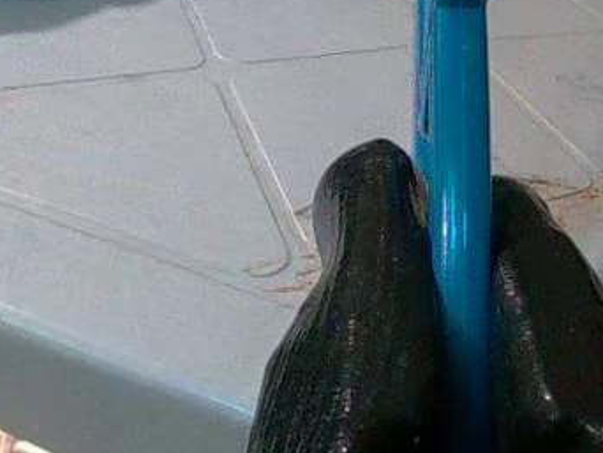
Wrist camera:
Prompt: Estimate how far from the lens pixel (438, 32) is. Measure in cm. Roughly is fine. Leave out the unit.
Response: 9

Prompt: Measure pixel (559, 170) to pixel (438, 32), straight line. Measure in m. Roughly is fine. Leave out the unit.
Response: 0.15

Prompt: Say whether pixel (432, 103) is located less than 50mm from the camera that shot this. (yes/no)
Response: no

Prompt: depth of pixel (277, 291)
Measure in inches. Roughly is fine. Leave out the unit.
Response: 6

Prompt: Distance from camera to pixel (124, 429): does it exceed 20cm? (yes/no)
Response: no

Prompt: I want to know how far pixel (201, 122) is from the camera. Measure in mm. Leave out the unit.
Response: 214

